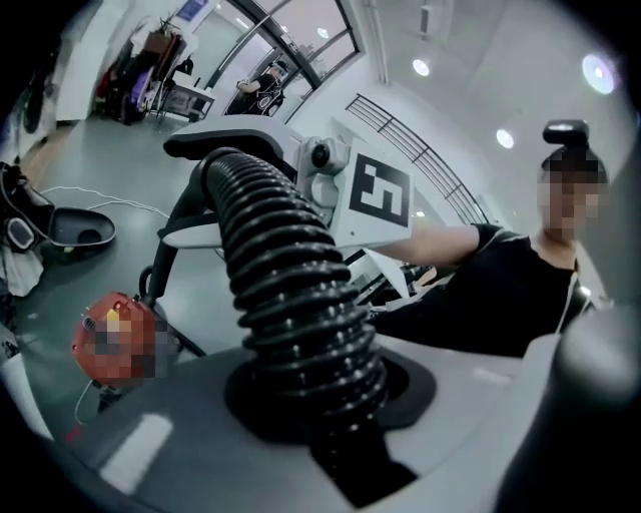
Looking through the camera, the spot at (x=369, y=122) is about 13.8 feet away.
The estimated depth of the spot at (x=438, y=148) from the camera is 12.0 feet.
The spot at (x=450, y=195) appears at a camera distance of 12.7 feet.
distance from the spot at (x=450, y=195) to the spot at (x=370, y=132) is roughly 11.3 feet
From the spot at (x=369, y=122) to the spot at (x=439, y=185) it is 10.7 feet.
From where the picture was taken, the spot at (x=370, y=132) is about 14.0 feet away.
